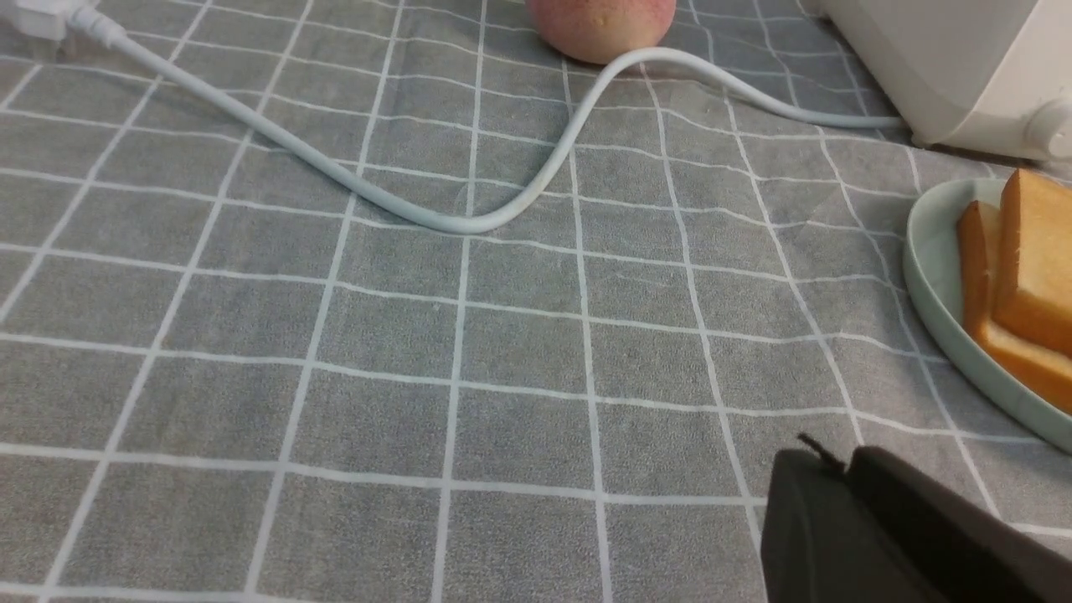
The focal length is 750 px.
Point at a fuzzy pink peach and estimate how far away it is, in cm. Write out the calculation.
Position in the image: (593, 30)
Edges: (538, 32), (666, 32)
Size in pixels = 666 - 538 = 128 px
Actual size ≈ 6.7 cm
Distance from the camera = focal length * actual size / size in pixels = 750 * 6.7 / 128 = 39.3 cm
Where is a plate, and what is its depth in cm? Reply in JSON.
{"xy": [932, 249], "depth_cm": 34.6}
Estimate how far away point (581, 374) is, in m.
0.25
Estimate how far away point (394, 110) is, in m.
0.33
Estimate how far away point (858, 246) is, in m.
0.34
